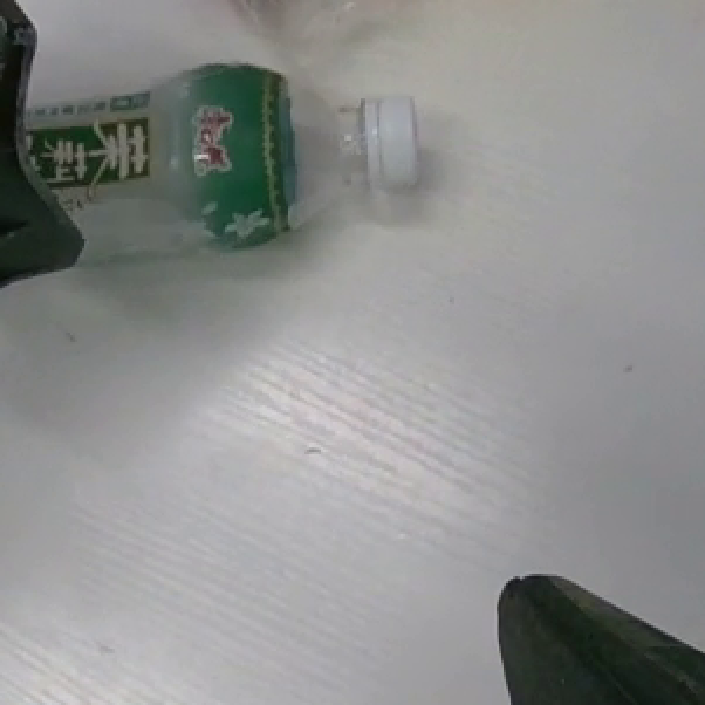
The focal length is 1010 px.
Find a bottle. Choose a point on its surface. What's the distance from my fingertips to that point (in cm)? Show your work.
Where the fingertips would meet: pixel (214, 583), depth ~ 14.9 cm
Bottle: pixel (200, 165), depth ~ 34.3 cm
Forward = object depth - fingertip depth = 34.3 - 14.9 = 19.4 cm
Right of the fingertips ~ -0.8 cm
Down from the fingertips ~ -11.8 cm
Total distance = sqrt(forward**2 + right**2 + down**2) = sqrt(19.4**2 + (-0.8)**2 + (-11.8)**2) = 22.7 cm
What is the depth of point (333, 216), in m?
0.39
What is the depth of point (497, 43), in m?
0.38
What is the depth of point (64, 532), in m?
0.40
